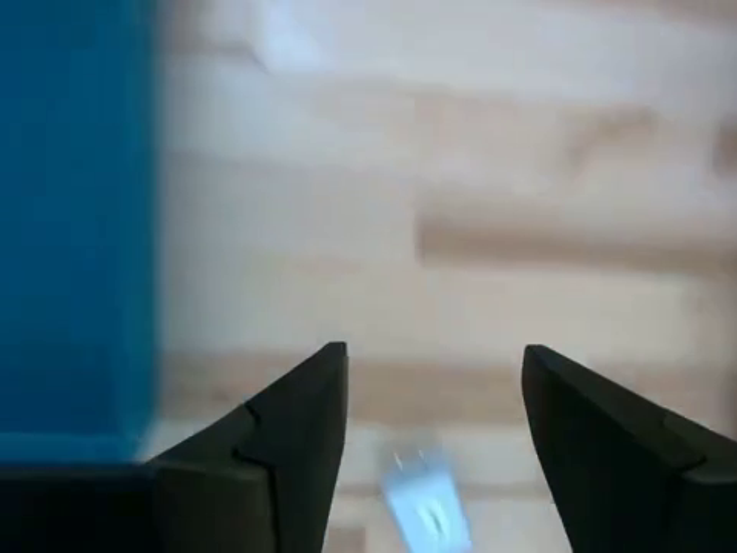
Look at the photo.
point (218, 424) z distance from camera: 0.07 metres
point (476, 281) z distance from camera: 0.26 metres
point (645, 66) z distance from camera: 0.24 metres
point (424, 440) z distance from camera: 0.27 metres
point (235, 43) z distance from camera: 0.22 metres
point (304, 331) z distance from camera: 0.25 metres
